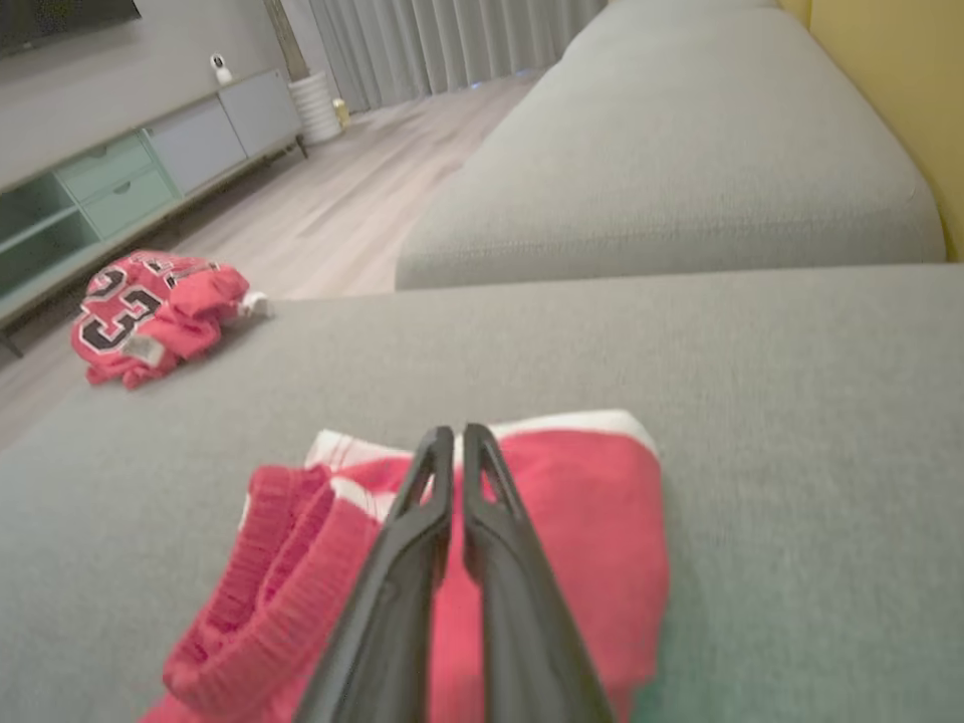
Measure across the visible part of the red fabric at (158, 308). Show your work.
True size ~ 16.6 cm
Endpoints: (76, 350), (235, 270)
Size in the image = sqrt((235 - 76)**2 + (350 - 270)**2) = 178 px
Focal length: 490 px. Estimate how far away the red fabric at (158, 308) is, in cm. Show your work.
Depth = focal length * true size / size in the image = 490 * 16.6 / 178 = 45.7 cm
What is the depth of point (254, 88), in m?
2.596
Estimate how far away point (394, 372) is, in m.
0.325
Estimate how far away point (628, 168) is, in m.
0.535
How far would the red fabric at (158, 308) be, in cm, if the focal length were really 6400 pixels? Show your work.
Depth = focal length * true size / size in the image = 6400 * 16.6 / 178 = 596.9 cm
